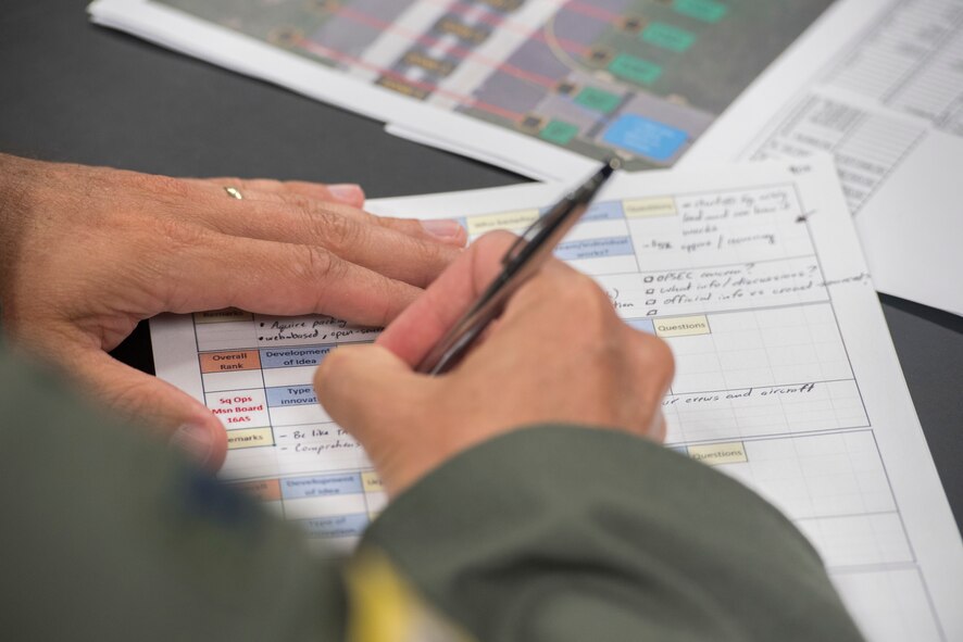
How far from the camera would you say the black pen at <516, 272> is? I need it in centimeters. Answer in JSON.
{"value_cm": 56.8}
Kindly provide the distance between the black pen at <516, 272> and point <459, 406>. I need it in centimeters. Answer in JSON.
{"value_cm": 6.0}
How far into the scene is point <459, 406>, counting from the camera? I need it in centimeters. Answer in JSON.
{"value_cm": 53.0}
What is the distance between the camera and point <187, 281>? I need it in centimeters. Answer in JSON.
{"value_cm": 64.5}
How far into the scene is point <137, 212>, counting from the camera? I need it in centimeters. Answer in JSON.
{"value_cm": 66.0}
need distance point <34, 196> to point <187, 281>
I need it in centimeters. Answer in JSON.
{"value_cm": 7.4}
